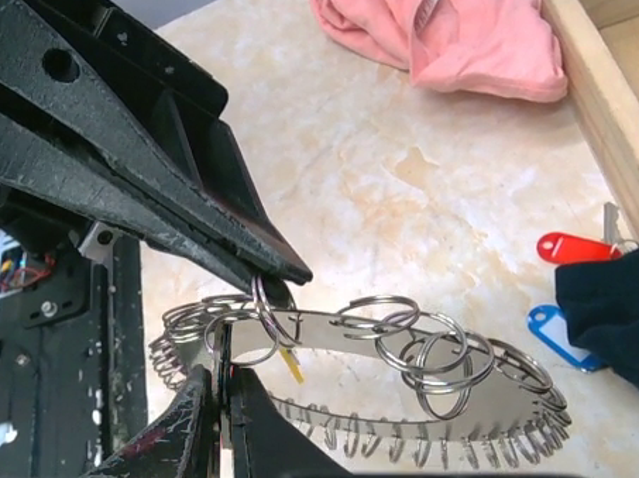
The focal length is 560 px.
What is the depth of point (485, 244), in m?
0.378
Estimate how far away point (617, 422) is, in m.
0.304
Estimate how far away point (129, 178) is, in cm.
14.0
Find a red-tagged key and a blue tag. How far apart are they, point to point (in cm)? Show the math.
Red-tagged key: pixel (560, 248), depth: about 35.5 cm
Blue tag: pixel (548, 325), depth: about 33.8 cm
Gap across the image: about 5.2 cm
Depth gap = 35.5 - 33.8 = 1.7 cm
Straight-line distance = sqrt(gap across the image^2 + depth gap^2) = sqrt(5.2^2 + 1.7^2) = 5.5 cm
